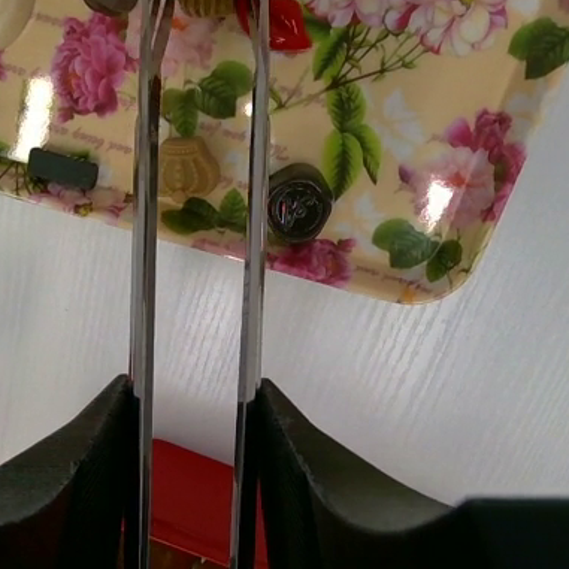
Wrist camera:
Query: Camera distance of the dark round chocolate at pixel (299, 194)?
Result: Somewhere near 21.1 cm.
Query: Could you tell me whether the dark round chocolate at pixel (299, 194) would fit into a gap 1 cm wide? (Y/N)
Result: N
